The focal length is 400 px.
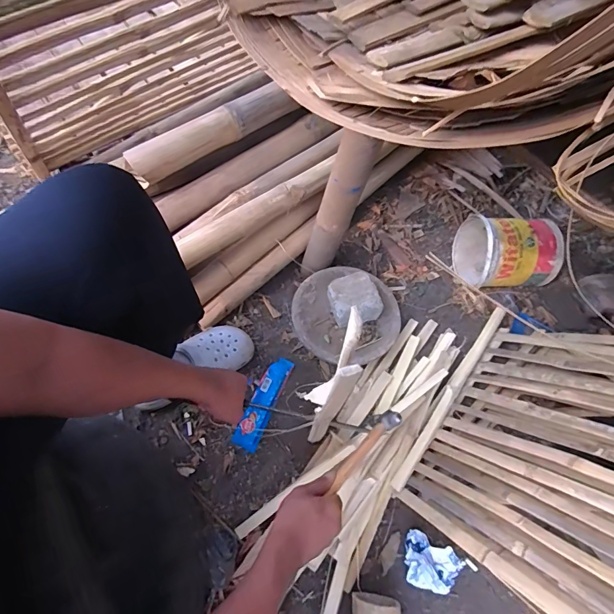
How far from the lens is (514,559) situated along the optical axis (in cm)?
61.7

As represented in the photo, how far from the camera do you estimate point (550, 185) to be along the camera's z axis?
1257 mm

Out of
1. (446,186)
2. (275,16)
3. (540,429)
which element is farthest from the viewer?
(446,186)

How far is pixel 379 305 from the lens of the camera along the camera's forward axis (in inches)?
34.31

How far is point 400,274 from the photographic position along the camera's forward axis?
1.042 m

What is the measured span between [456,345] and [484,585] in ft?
1.530

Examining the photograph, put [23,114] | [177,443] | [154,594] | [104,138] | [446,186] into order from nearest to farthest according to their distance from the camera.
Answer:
1. [154,594]
2. [23,114]
3. [177,443]
4. [104,138]
5. [446,186]

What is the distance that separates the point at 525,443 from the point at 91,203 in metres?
0.776

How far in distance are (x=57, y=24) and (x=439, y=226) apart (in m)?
0.948

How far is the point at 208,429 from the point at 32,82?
2.215 ft

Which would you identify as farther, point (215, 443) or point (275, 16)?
point (215, 443)

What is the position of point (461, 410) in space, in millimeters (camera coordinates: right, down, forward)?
(330, 221, 855)

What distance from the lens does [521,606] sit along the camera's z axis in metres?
0.737

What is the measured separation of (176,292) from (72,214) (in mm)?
243

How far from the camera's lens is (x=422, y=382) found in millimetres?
866

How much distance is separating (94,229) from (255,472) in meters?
0.556

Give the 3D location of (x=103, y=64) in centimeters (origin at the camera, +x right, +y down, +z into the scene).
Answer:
(-34.5, -41.1, 65.6)

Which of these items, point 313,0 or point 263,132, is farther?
point 263,132

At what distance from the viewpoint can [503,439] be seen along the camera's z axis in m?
0.735

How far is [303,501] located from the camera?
0.519 meters

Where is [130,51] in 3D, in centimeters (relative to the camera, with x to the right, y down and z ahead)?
(-30.5, -44.1, 67.0)

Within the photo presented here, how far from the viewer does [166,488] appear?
61.7 cm

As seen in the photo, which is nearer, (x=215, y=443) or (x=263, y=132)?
(x=215, y=443)
